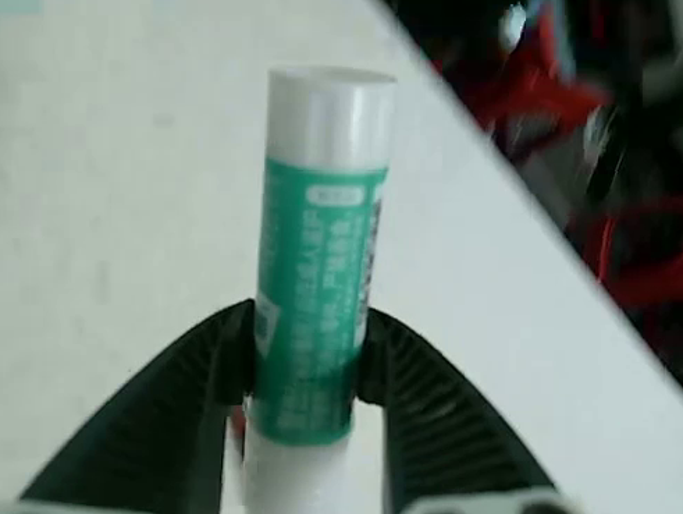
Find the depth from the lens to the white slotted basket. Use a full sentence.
I'd need a view that shows the white slotted basket, and this one doesn't.
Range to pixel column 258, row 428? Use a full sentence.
From the lens, pixel column 258, row 428 is about 13.4 cm away.
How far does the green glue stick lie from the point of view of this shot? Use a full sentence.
The depth at the green glue stick is 11.3 cm.
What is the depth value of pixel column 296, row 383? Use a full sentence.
Pixel column 296, row 383 is at a depth of 12.7 cm.
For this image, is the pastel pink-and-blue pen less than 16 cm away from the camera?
I can't answer that: there isn't a pastel pink-and-blue pen in the photo.
